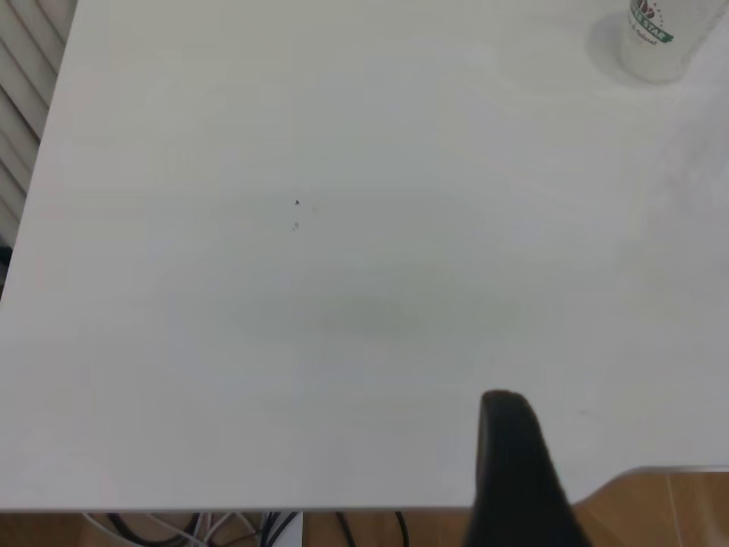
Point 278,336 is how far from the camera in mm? 523 mm.
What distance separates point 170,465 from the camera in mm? 486 mm.
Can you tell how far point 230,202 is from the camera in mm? 575 mm.
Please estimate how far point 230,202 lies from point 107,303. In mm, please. 125 mm.
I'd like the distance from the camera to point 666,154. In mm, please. 574 mm.
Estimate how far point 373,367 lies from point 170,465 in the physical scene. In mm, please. 156 mm.
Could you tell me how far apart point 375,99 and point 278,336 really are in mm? 232 mm.
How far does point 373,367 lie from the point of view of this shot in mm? 509 mm.
